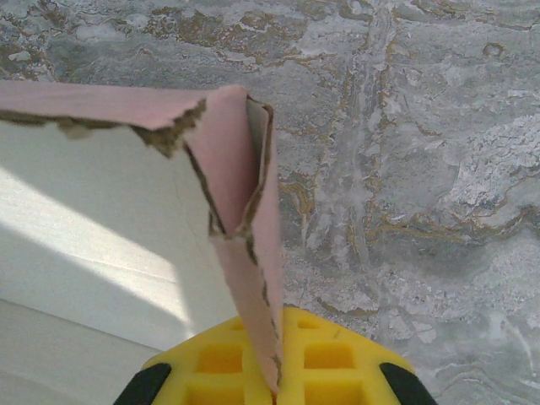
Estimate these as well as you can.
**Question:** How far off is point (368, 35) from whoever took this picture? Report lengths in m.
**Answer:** 0.244 m

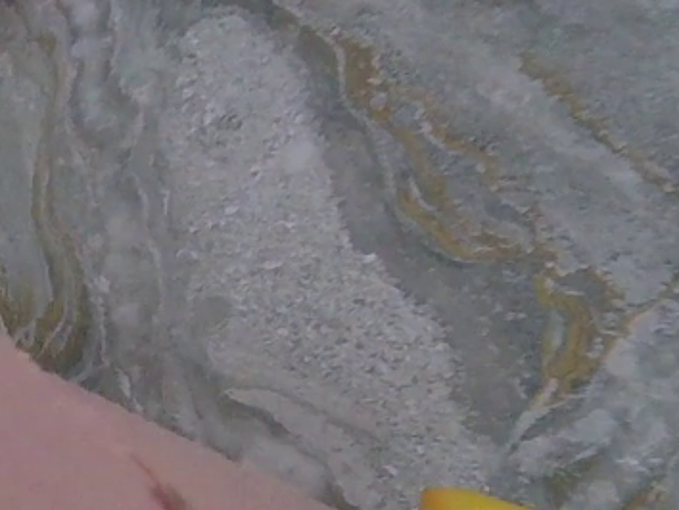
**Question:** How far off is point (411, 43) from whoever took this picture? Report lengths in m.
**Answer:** 0.229 m

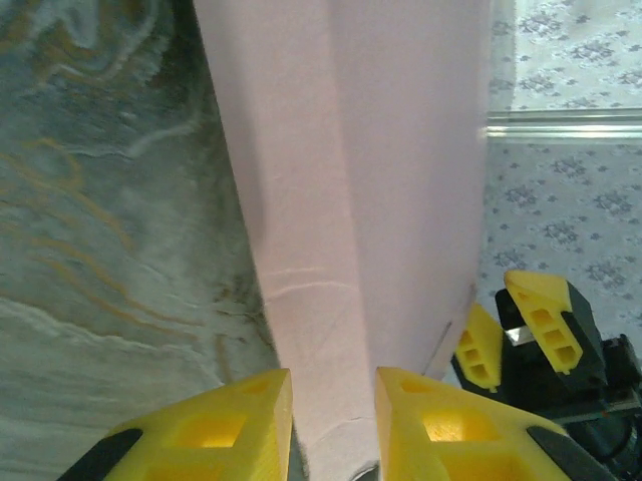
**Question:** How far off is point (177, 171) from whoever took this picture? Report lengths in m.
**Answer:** 0.083 m

